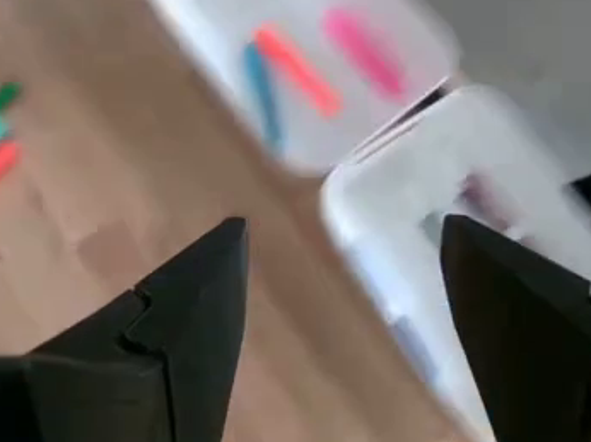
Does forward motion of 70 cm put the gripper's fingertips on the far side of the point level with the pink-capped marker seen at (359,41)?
yep
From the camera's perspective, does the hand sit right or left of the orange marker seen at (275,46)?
right
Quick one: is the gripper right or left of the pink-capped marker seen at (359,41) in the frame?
left
